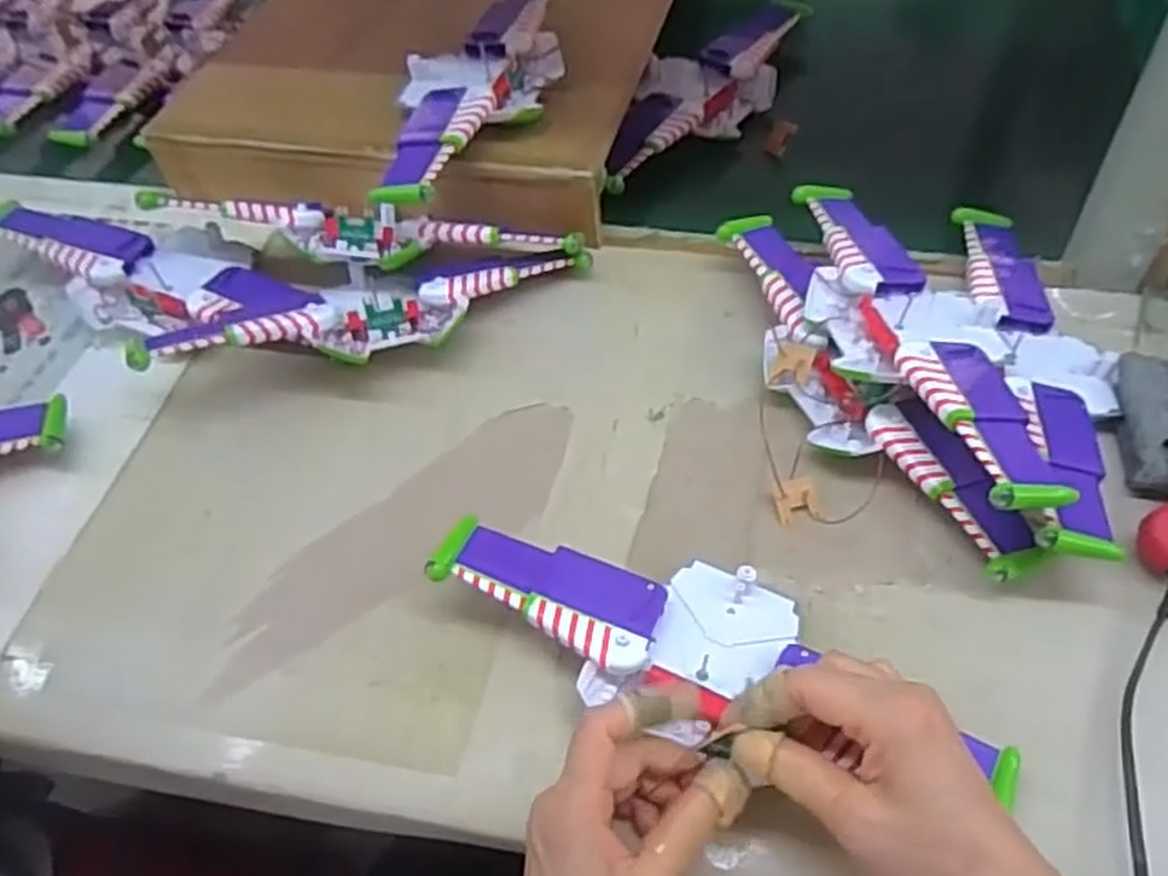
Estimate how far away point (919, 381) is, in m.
0.468
